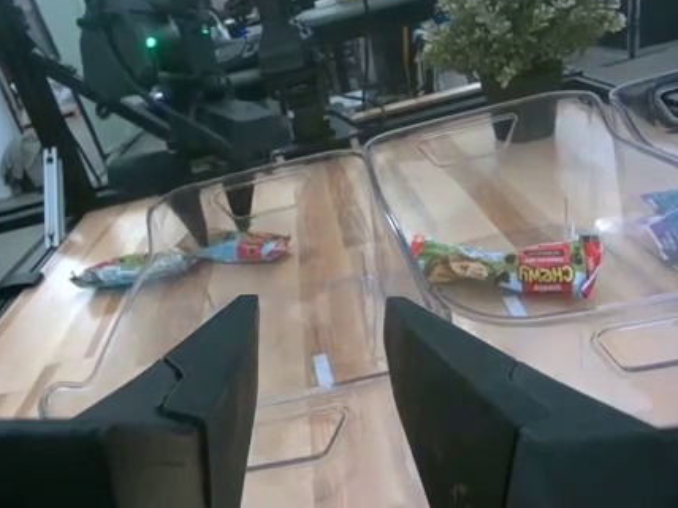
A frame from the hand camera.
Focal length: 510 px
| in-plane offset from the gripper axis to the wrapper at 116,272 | 170 mm left and 172 mm down. |
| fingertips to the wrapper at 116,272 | 443 mm. |
